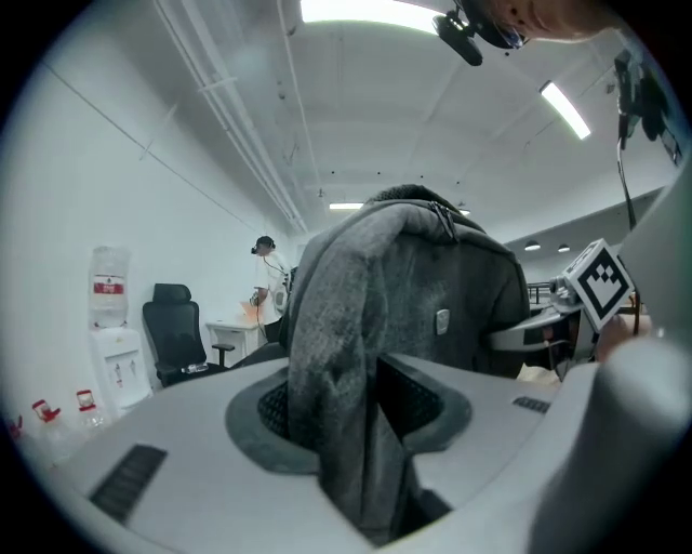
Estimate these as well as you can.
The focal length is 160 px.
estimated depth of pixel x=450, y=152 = 2.4 meters
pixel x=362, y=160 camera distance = 2.8 meters
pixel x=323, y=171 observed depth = 3.1 meters
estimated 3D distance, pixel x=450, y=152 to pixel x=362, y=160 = 1.7 meters
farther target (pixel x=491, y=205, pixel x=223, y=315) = pixel x=491, y=205
